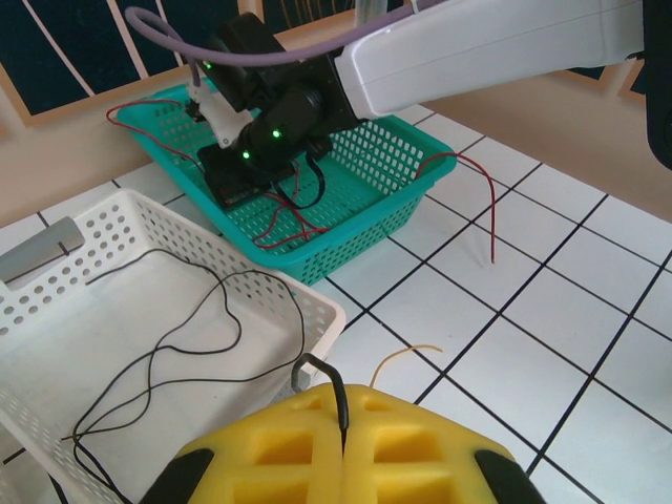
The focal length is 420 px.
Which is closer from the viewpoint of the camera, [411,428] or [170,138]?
[411,428]

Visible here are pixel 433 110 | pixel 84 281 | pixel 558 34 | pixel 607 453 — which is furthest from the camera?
pixel 433 110

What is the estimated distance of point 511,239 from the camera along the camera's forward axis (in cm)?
51.4

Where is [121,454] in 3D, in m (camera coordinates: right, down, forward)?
(-0.174, 0.163, 0.336)

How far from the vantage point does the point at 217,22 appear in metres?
0.585

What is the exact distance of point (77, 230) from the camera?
415 mm

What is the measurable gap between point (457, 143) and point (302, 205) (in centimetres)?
28.5

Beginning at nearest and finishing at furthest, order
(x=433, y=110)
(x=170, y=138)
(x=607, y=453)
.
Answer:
(x=607, y=453) < (x=170, y=138) < (x=433, y=110)

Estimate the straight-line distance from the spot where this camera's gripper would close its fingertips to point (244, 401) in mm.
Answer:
303

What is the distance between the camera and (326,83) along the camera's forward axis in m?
0.308

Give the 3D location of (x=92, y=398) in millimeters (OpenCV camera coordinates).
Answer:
(-215, 129, 367)

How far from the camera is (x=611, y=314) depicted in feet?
1.447

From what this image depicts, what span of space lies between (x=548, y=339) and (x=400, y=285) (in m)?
0.159

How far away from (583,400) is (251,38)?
43.4 centimetres

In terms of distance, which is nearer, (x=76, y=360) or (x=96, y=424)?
(x=96, y=424)

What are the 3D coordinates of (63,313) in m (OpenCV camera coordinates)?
(-0.279, 0.061, 0.425)

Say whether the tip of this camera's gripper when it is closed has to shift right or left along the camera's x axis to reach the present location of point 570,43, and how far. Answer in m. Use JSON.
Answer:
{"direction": "right", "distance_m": 0.123}

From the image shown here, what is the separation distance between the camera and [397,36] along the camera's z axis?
0.866 feet

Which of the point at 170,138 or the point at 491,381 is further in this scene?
the point at 170,138

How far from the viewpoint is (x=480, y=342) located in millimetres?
416

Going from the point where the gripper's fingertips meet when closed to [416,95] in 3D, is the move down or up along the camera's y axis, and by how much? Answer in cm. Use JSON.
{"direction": "up", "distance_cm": 14.3}

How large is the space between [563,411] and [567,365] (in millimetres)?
49

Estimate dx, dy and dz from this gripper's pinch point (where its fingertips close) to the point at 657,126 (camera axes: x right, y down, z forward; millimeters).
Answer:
(159, -98, 110)

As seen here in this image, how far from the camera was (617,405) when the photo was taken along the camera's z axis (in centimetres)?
37.3

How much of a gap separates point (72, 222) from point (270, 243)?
205mm

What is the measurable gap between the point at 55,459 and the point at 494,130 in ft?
2.417

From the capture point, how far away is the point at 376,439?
7.0 cm
